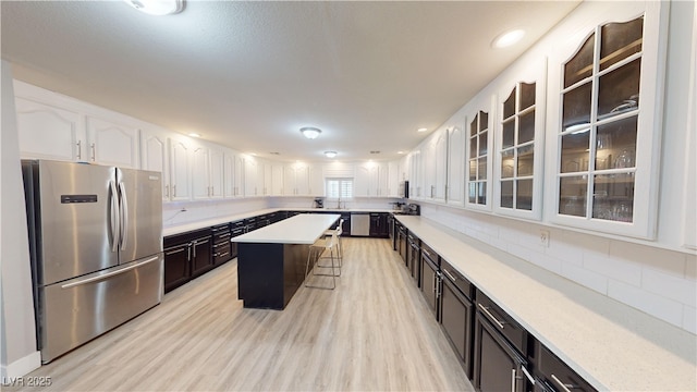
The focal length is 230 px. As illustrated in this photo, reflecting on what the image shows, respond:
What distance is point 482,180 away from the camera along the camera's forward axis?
2.05m

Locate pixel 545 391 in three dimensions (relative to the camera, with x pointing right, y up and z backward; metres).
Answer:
(0.84, -0.83, -0.98)

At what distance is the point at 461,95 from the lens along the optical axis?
2.29 metres

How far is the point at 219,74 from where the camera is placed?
1906 millimetres

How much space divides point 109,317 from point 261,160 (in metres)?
4.81

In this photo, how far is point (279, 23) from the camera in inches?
52.4

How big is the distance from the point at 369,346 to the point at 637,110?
91.7 inches

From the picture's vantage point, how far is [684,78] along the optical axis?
768 mm

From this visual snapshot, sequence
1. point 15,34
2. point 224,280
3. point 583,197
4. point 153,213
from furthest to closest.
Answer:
point 224,280, point 153,213, point 15,34, point 583,197

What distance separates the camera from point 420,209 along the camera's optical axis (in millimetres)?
5543

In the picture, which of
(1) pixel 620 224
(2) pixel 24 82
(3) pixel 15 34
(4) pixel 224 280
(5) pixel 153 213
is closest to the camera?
(1) pixel 620 224

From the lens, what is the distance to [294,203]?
311 inches

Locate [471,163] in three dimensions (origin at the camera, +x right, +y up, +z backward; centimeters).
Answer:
(123, 32, -232)

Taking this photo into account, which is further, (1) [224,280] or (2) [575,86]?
(1) [224,280]

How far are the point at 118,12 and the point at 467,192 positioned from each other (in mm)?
2862

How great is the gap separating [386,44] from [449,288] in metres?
2.01

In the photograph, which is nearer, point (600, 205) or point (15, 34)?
point (600, 205)

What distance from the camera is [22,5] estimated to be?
48.1 inches

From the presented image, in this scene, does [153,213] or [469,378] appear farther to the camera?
[153,213]

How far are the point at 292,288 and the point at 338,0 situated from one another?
303cm

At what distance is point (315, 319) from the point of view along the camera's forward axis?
2.60m

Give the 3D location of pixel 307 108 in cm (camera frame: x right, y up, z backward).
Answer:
(-47, 101, -266)

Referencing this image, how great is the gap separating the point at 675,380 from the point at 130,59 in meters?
3.23
